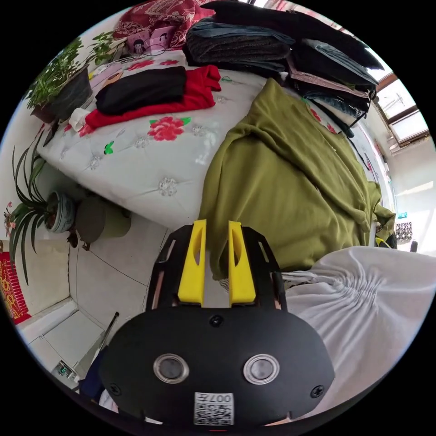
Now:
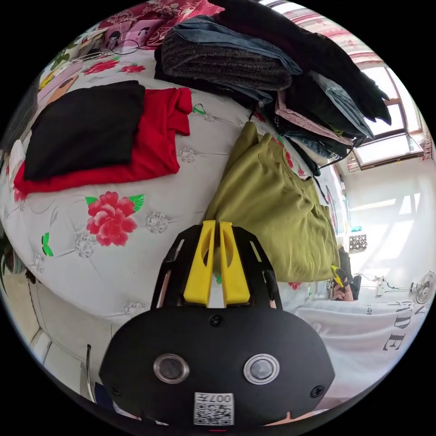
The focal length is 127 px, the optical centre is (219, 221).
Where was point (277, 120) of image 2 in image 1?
[296, 85]
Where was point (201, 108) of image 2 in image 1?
[228, 78]
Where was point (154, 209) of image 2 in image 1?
[197, 124]
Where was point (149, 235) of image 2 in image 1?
[192, 137]
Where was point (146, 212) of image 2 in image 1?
[191, 125]
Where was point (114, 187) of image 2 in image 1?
[170, 114]
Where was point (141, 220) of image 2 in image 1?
[187, 128]
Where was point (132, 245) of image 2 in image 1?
[179, 141]
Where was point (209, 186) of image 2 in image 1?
[238, 115]
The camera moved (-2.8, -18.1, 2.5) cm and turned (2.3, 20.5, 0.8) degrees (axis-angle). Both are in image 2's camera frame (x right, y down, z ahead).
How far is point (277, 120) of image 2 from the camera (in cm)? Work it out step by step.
In image 1: (296, 85)
Lens distortion: too large to triangulate
Depth: about 37.9 cm
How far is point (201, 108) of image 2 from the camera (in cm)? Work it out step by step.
In image 1: (228, 78)
Lens distortion: too large to triangulate
Depth: about 24.7 cm
